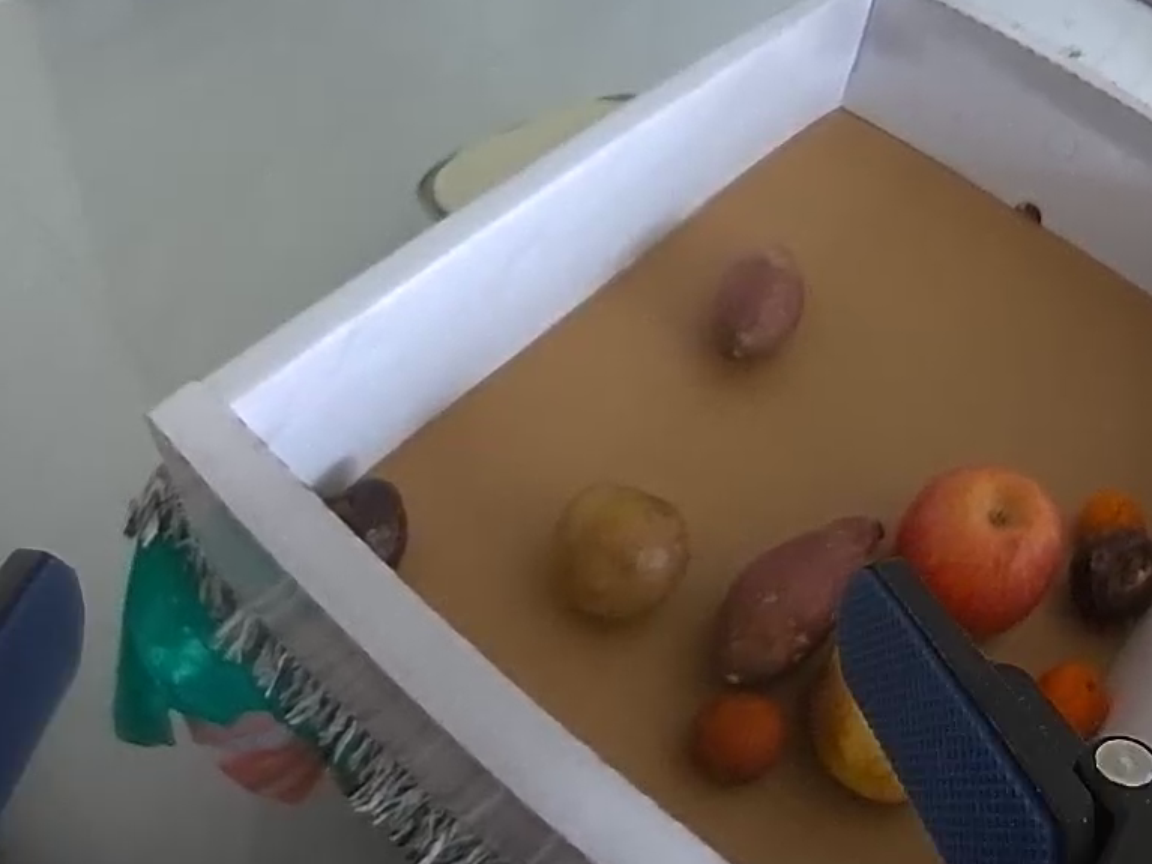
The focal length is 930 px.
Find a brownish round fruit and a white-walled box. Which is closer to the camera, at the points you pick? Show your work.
Brownish round fruit: at (621, 552), depth ≈ 29.9 cm
White-walled box: at (527, 236), depth ≈ 34.5 cm
Comparison: 29.9 < 34.5
Closer to the camera: brownish round fruit
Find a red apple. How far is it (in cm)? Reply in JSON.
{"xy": [981, 544], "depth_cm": 28.1}
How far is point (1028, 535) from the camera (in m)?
0.277
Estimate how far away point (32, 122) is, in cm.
146.0
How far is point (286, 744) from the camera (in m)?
0.566
